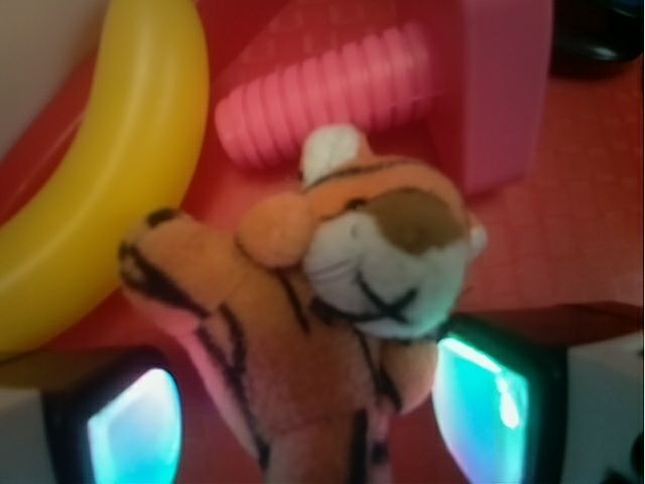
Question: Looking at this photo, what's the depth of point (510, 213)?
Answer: 2.9 inches

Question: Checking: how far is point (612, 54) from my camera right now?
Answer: 2.8 inches

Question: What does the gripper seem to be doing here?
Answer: It seems to be getting ready to pick up the plush tiger.

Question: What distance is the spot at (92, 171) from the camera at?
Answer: 2.2 inches

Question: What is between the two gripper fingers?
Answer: a stuffed toy tiger

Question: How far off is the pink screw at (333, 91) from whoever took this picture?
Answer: 2.3 inches

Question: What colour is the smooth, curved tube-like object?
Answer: yellow

